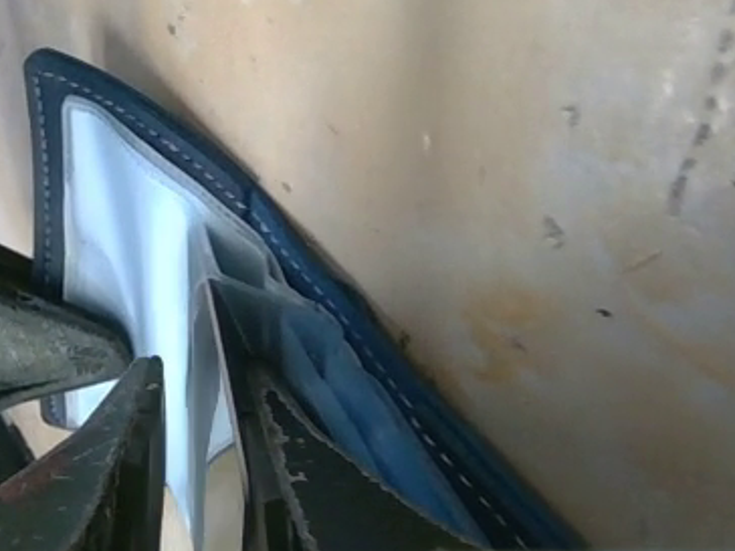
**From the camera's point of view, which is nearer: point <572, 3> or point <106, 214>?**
point <572, 3>

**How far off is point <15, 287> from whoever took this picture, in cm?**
about 17.5 centimeters

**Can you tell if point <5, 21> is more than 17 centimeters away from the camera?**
yes

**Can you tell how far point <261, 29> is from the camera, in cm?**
about 11.7 centimeters

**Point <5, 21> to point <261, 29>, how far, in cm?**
about 12.5 centimeters

